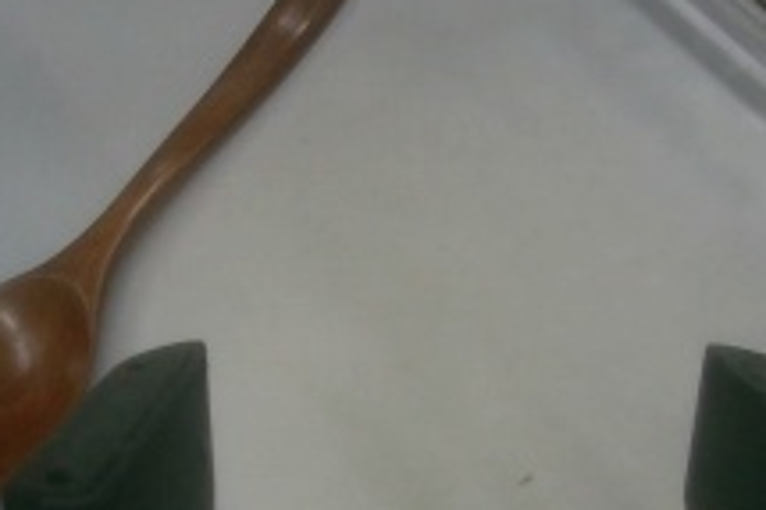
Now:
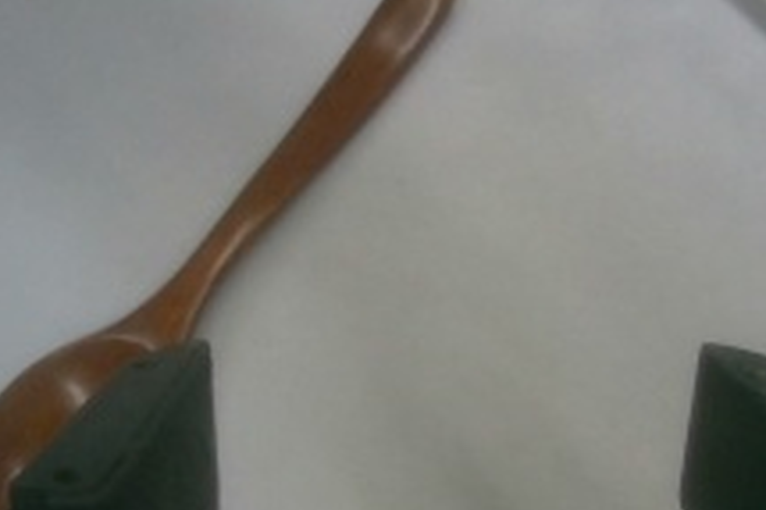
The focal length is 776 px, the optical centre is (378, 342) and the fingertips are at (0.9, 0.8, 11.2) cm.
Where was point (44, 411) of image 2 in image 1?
out of view
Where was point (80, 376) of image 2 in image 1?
[11, 309]
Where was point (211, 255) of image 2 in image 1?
[129, 202]
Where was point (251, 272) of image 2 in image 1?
[167, 220]
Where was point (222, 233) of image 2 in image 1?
[140, 184]
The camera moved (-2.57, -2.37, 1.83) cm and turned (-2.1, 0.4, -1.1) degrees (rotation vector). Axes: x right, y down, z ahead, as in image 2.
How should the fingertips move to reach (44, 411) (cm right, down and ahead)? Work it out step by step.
Same point in image 1: out of view, so can't triangulate
Depth by eye ≈ 15.9 cm
Right of the camera = (x − centre x) × depth / focal length = (44 − 378) × 15.9 / 776 = -6.8 cm
Down from the camera = (y − centre y) × depth / focal length = (411 − 342) × 15.9 / 776 = 1.4 cm
From the fingertips = (right, down, depth) − fingertips = (-6.8, 1.4, 15.9) − (0.9, 0.8, 11.2) = (-7.7, 0.6, 4.7) cm
Between the fingers? no
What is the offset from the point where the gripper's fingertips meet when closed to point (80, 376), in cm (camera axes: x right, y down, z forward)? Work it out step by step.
Same point in image 1: (11, 309)
Lens distortion: small
Without the rotation = (11, 309) rotated by (2.1, -0.4, 1.1) degrees = (4, 273)
Disparity in y = 273 − 376 = -103 px
Pixels from centre = 273 − 342 = -69 px
Depth = (focal length × move down − pixels from centre × move ahead) / disparity = (776 × (-2.37) − (-69) × 1.83) / (-103) = (-1839.12 − (-126.27)) / (-103) = -1712.85 / (-103) = 16.6 cm
Right of the camera = (x − centre x) × depth / focal length = (80 − 378) × 16.6 / 776 = -6.4 cm
Down from the camera = (y − centre y) × depth / focal length = (376 − 342) × 16.6 / 776 = 0.7 cm
From the fingertips = (right, down, depth) − fingertips = (-6.4, 0.7, 16.6) − (0.9, 0.8, 11.2) = (-7.3, -0.1, 5.4) cm
Between the fingers? no
